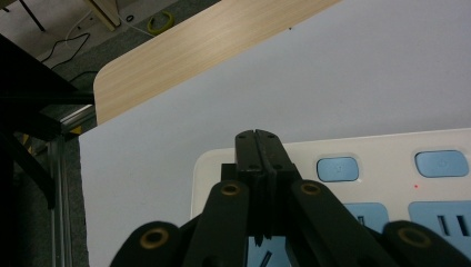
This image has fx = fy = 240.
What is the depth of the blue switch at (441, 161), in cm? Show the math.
Actual size ~ 1.1 cm
Edge pixels: (441, 150), (442, 176)
Apparent size = sqrt((442 - 441)**2 + (176 - 150)**2) = 26 px
Depth = focal length * actual size / apparent size = 240 * 1.1 / 26 = 10.2 cm
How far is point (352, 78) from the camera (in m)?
0.16
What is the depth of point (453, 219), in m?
0.09
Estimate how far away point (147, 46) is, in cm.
26.4
